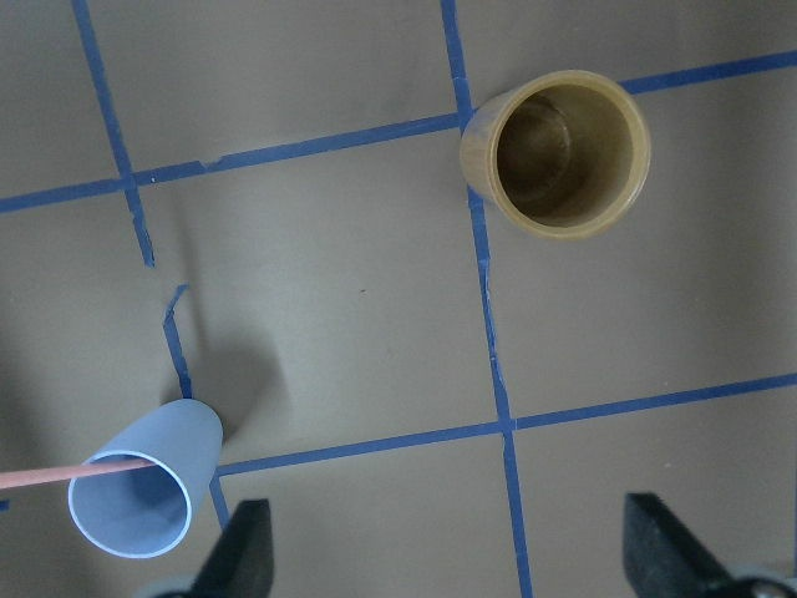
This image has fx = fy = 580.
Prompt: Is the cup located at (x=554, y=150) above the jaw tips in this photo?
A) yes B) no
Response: A

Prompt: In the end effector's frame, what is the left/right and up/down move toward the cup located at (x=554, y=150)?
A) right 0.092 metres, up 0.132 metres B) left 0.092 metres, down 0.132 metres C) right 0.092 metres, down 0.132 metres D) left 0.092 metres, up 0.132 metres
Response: A

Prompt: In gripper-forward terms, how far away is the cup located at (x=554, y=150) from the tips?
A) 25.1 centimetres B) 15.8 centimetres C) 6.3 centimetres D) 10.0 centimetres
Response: A

